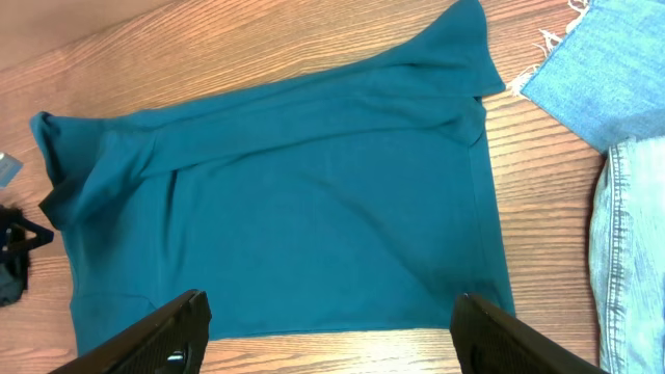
Operator: How far must the fingertips go to be at the fabric @ [596, 84]?
A. 24in B. 15in
Robot: B
Operator: How far forward along the gripper's pointing direction does the plain mid-blue garment @ [289, 195] sit relative to the gripper's fingertips?
A. 13in B. 22in C. 8in D. 5in
Robot: A
Operator: In order to align with the plain mid-blue garment @ [289, 195], should the arm translate left or right?
A. left B. right
Robot: A
